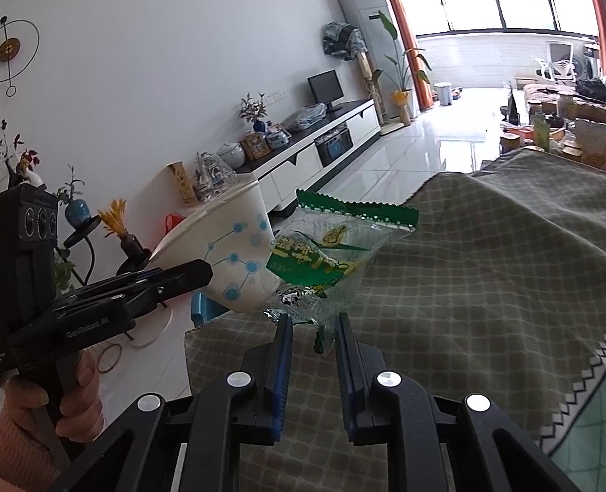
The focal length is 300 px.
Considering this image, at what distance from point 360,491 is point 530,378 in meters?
0.109

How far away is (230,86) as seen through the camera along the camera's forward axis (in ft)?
6.044

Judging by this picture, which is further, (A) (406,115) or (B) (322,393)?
(A) (406,115)

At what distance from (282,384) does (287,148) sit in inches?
76.25

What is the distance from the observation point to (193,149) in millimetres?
1730

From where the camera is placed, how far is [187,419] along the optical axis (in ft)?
0.213

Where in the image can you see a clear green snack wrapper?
(331, 253)

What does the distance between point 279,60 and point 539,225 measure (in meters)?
2.490

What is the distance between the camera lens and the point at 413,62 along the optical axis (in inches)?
108.97

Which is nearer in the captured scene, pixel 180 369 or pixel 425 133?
pixel 180 369

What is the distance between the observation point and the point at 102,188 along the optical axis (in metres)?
1.335

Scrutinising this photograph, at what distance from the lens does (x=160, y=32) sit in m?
1.369

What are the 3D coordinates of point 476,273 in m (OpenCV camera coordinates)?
(0.127, 0.020, 0.190)

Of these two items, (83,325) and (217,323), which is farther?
(217,323)

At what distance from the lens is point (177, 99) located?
5.167ft

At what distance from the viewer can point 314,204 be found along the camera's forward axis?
14.0 centimetres

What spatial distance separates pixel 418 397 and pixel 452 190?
22.9 cm

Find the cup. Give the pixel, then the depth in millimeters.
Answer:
[225, 253], 196 millimeters

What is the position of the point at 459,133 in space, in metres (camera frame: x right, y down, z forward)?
(1.436, -1.042, 2.325)

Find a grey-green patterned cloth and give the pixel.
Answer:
[509,282]
